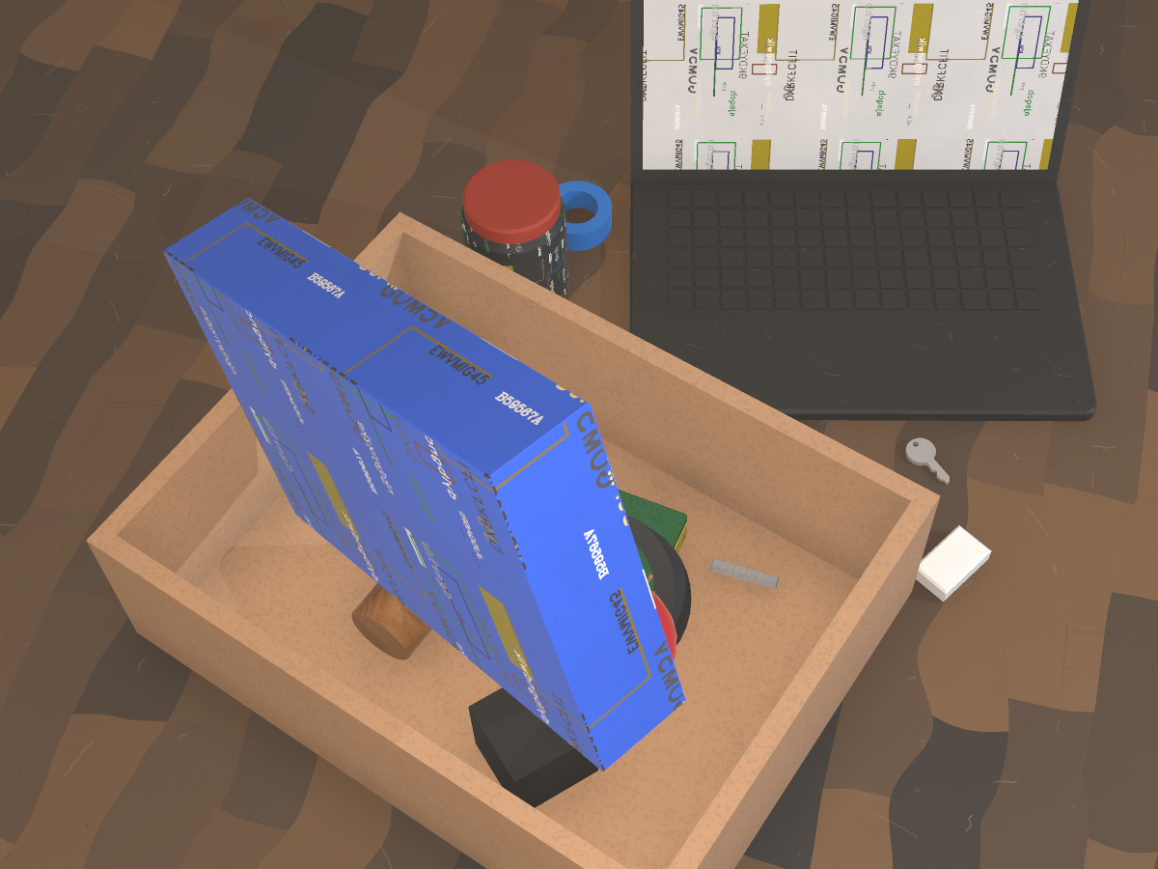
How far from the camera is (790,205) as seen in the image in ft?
4.057

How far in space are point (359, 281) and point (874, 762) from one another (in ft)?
1.441

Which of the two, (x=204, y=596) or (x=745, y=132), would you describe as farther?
(x=745, y=132)

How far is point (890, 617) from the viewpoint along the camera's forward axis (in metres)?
1.039

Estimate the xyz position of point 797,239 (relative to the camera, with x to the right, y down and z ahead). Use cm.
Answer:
(16.1, -14.3, 121.9)

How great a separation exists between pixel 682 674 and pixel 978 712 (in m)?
0.184

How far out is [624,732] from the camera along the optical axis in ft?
2.681

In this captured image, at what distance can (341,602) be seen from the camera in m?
1.075

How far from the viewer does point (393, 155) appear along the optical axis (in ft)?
4.239

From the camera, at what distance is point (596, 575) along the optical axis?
29.81 inches

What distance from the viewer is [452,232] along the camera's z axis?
4.094 ft

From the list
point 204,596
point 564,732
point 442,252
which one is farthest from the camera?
point 442,252

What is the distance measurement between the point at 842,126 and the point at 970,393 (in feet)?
0.744

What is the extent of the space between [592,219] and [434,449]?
0.534m

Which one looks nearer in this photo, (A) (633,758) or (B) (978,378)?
(A) (633,758)

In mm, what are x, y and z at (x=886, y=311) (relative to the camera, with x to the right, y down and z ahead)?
(219, -88, 1181)

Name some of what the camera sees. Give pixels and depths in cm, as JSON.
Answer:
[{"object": "laptop", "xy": [860, 204], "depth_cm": 123.5}]

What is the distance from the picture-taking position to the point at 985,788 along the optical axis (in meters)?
0.998
